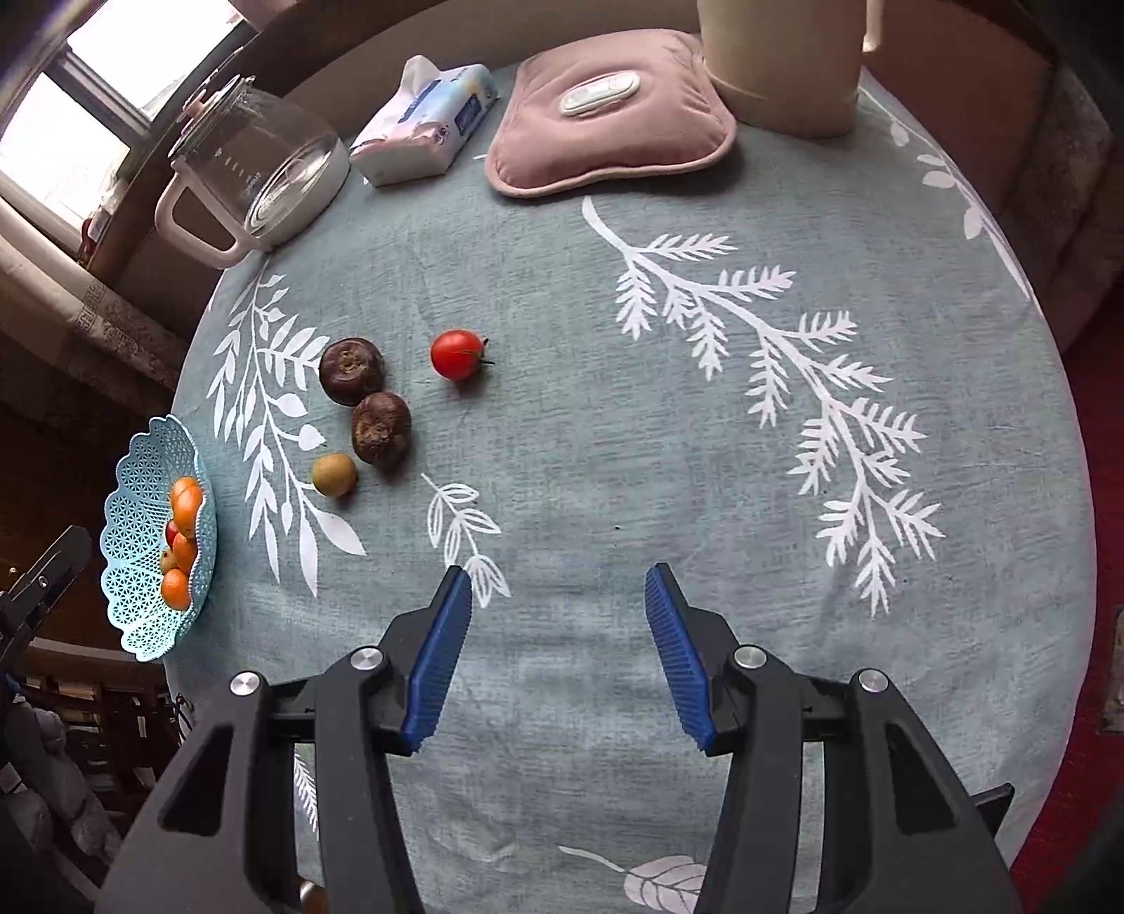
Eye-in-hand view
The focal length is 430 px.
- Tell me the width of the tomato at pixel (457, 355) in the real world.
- 2.8 centimeters
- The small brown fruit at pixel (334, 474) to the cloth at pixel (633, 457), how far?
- 16.3 centimeters
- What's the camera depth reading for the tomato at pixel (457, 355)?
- 21.1 centimeters
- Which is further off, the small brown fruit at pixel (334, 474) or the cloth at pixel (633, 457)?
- The small brown fruit
